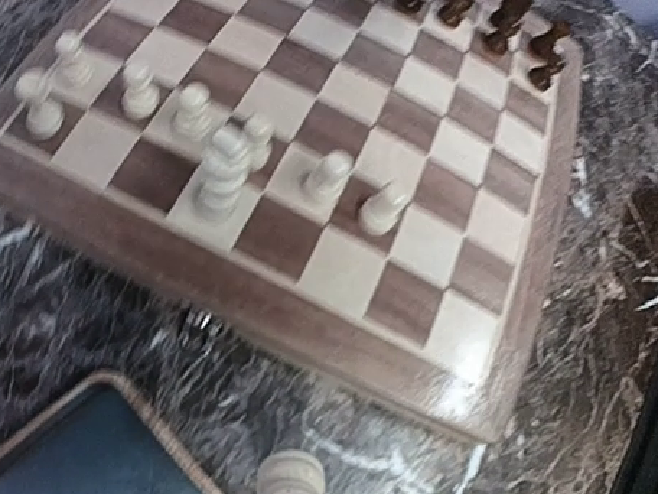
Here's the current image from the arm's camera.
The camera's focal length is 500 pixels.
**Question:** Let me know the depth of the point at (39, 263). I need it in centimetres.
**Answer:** 20.1cm or so.

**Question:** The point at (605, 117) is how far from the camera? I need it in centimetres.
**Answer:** Close to 33.4cm.

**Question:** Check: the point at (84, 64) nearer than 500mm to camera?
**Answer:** Yes.

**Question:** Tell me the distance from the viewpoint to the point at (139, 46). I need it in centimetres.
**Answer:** Close to 22.2cm.

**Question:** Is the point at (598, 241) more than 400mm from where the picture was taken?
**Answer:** No.

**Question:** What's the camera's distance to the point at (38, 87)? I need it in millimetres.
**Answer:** The point at (38, 87) sits about 170mm away.

